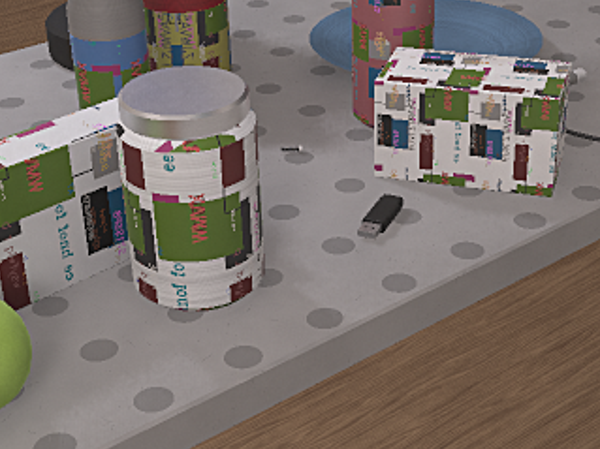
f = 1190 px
1. Checking: how far is the jar at column 190, row 186 from the box at column 471, row 121 (cm)?
About 23 cm
2. Taking the jar at column 190, row 186 as the reference, how far behind it is the USB stick at column 380, row 216 in depth (cm)?
About 12 cm
3. Which one is closer to the lens, point column 290, row 218 or point column 160, row 393, in this image?
Point column 160, row 393
4. Which object, point column 254, row 38 or the box at column 471, row 121, has more distance to the camera?
Point column 254, row 38
5. Range to point column 298, row 429 (cm)?
About 174 cm
